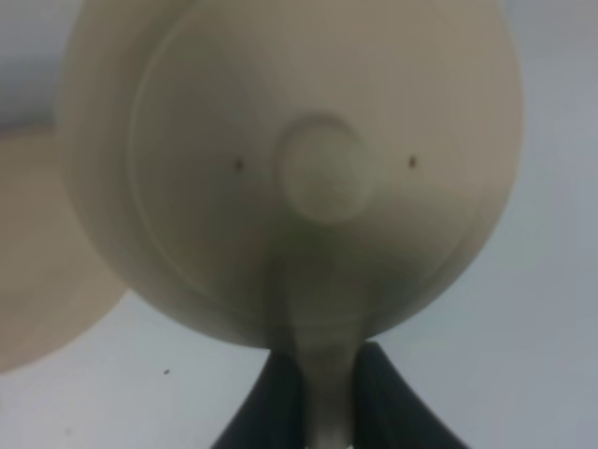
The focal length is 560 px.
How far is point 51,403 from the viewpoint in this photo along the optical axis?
259mm

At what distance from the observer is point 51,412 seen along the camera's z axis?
10.33 inches

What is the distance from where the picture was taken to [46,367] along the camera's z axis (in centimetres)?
24.2

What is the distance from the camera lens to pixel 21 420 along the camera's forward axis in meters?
0.25

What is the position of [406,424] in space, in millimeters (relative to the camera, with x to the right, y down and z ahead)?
(16, 29, 85)

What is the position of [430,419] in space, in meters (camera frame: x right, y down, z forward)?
(0.020, 0.029, 0.087)

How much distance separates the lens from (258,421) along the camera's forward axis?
0.286 ft

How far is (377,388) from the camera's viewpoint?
0.313ft

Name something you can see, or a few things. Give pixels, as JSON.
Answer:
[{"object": "brown teapot", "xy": [291, 159]}]

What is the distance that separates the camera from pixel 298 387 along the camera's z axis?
9.9 centimetres

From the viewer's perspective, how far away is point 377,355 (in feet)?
0.35
